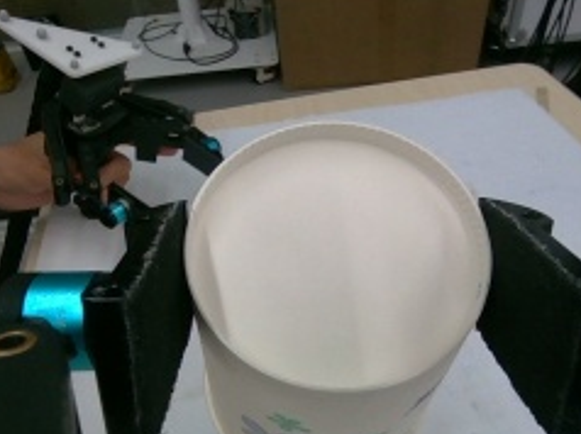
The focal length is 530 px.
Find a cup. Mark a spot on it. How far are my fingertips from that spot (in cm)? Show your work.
Where the fingertips would meet: at (332, 301), depth ≈ 11.2 cm
Cup: at (338, 252), depth ≈ 9.8 cm
Forward = object depth - fingertip depth = 9.8 - 11.2 = -1.4 cm
Right of the fingertips ≈ 0.0 cm
Down from the fingertips ≈ -1.0 cm
Straight-line distance = √(forward² + right² + down²) = √((-1.4)² + 0.0² + (-1.0)²) = 1.7 cm
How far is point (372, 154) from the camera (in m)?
0.107
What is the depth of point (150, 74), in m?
2.094
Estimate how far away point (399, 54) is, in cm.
197.6
